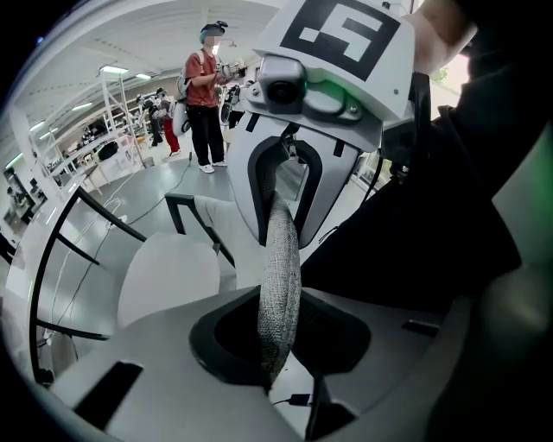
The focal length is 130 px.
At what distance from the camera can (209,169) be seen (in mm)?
1624

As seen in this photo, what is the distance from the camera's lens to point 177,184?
1385mm

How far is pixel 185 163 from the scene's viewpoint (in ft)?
5.695

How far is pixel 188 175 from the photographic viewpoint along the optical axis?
1523mm

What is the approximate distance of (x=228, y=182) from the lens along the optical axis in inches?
59.40

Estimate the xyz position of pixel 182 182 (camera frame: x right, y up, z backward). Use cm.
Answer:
(-119.8, 49.0, -142.0)

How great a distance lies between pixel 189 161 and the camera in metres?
1.775

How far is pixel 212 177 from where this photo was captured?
1545 millimetres

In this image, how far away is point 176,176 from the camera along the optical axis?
4.884 ft

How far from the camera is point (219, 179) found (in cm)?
152.1
